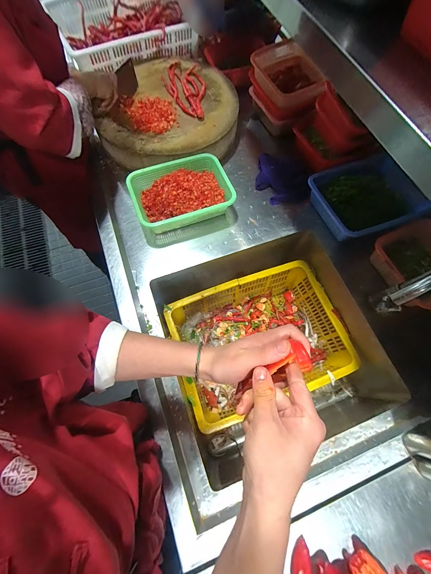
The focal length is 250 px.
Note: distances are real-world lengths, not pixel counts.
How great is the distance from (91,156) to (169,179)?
271mm

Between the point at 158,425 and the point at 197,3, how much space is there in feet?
4.168

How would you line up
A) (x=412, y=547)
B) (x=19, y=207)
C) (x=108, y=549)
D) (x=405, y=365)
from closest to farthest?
(x=108, y=549) < (x=412, y=547) < (x=405, y=365) < (x=19, y=207)

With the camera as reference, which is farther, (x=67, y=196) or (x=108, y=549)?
(x=67, y=196)

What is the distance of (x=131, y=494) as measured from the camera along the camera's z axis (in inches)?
12.47

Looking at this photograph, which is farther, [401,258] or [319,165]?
[319,165]

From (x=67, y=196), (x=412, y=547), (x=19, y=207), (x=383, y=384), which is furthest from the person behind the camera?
(x=19, y=207)

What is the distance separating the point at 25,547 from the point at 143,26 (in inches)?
52.29

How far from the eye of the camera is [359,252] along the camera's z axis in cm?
68.4

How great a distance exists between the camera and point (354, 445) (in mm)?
535

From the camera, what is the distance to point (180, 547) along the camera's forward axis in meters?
0.451

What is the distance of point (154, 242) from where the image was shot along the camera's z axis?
70.3 centimetres

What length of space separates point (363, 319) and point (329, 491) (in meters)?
0.389

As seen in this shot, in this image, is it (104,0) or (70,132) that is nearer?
(70,132)

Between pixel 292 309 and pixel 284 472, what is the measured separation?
0.701 meters

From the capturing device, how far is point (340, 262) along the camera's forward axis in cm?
71.4

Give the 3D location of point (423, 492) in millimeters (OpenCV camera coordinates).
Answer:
(422, 418, 497)

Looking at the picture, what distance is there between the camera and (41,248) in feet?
5.892

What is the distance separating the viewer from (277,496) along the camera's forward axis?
0.202 meters

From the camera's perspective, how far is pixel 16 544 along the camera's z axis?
6.41 inches

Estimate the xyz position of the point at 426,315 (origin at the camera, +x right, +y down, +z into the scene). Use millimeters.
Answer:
(538, 71, 624)

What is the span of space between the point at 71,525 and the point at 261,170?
2.881 ft

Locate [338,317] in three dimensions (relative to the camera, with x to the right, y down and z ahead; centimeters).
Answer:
(37.1, 9.2, 74.0)
